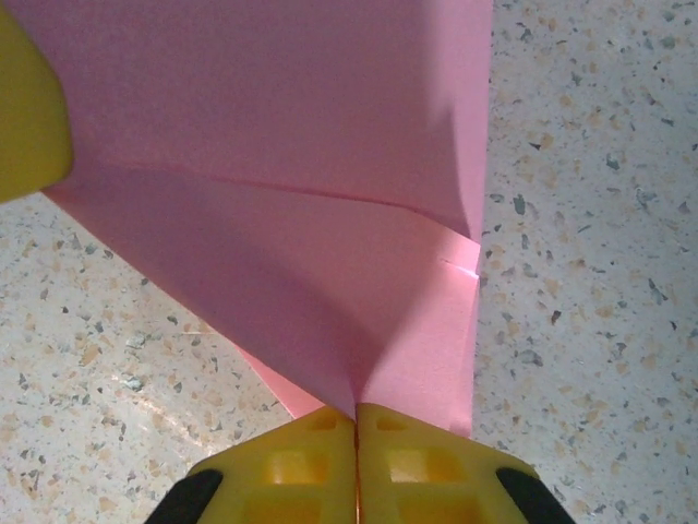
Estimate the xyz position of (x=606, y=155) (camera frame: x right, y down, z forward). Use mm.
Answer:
(66, -28, 109)

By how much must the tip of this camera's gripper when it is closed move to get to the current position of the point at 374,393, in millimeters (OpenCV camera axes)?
(4, -5, 5)

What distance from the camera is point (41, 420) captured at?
0.355 ft

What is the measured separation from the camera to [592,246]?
10.7 cm

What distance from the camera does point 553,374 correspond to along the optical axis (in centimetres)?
10.6

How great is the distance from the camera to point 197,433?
0.351 feet

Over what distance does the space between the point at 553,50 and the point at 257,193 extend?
8.5 centimetres

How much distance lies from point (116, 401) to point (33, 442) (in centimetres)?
2.4

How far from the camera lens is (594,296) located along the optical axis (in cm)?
10.7

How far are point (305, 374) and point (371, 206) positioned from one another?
0.042 metres

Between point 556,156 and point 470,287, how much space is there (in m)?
0.042

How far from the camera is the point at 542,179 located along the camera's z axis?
109 mm

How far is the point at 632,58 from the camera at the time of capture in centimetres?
11.0

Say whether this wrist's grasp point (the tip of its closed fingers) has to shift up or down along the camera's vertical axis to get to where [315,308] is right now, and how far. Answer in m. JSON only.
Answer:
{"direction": "up", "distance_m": 0.025}

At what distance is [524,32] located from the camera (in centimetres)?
11.1

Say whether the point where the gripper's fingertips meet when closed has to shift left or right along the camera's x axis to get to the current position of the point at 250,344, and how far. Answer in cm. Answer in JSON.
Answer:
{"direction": "left", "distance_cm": 2.6}

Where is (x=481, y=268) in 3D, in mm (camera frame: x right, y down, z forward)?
(33, 0, 108)

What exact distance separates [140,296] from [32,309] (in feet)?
0.095

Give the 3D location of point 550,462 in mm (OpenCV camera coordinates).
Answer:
(49, 48, 105)

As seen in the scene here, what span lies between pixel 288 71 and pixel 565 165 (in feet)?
0.241

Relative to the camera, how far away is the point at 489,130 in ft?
0.360

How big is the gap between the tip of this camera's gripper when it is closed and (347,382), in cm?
0.9
